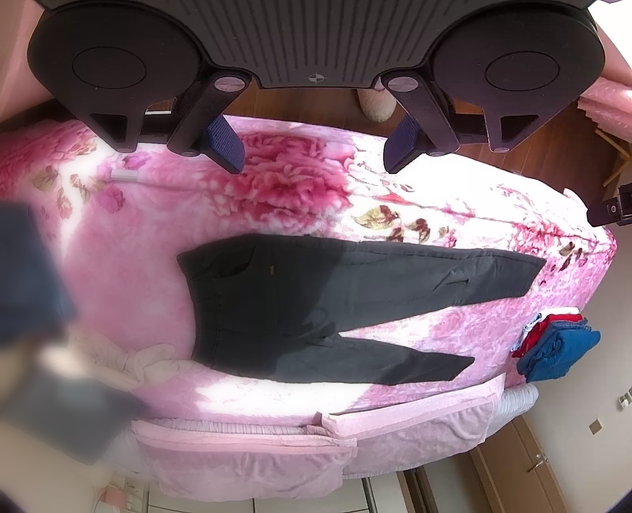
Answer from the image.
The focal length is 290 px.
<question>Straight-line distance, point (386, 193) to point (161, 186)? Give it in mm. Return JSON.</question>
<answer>{"result_mm": 377}</answer>
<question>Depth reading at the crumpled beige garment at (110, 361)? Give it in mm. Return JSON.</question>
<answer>{"result_mm": 547}</answer>
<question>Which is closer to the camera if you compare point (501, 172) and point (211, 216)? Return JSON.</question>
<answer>{"result": "point (211, 216)"}</answer>
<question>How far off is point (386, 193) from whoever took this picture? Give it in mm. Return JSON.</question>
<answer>{"result_mm": 490}</answer>
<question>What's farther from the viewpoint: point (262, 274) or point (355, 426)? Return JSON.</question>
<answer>{"result": "point (355, 426)"}</answer>
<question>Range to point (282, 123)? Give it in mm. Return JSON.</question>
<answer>{"result_mm": 637}</answer>
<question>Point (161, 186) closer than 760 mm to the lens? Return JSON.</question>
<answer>{"result": true}</answer>
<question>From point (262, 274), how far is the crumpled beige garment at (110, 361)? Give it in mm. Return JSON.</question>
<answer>{"result_mm": 476}</answer>
